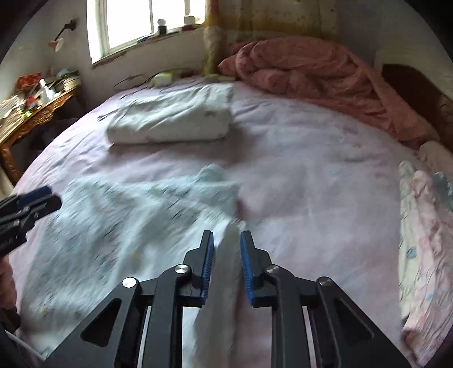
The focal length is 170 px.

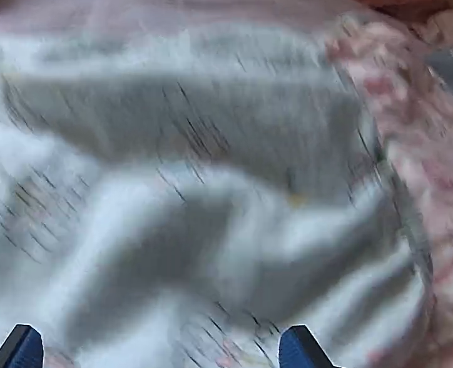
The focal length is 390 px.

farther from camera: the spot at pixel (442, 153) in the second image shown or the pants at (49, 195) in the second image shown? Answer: the spot at pixel (442, 153) in the second image shown
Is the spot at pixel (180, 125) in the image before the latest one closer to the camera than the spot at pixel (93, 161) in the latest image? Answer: no
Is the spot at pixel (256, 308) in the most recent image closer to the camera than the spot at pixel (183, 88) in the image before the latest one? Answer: yes
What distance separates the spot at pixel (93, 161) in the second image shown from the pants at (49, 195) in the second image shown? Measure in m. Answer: about 0.029 meters
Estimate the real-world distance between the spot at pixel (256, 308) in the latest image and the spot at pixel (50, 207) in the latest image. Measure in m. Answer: about 0.101 meters
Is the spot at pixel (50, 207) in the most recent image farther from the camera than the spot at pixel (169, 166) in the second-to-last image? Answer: no
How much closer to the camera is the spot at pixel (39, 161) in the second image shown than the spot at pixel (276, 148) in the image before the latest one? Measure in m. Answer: 0.143 meters
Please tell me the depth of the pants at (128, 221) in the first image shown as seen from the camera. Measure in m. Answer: about 0.156 meters
